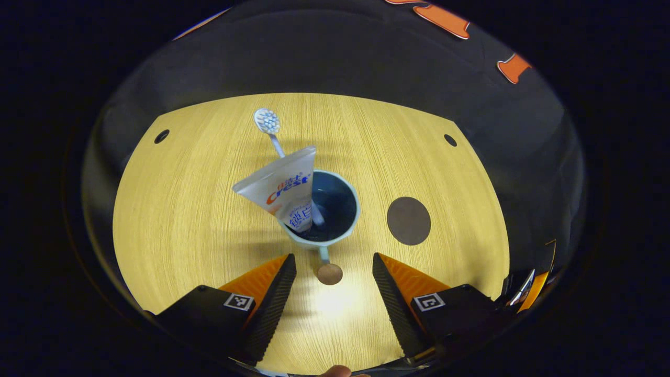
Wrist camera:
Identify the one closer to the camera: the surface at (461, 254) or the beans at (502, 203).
not in frame
the depth at the surface at (413, 256)?
23.9 centimetres
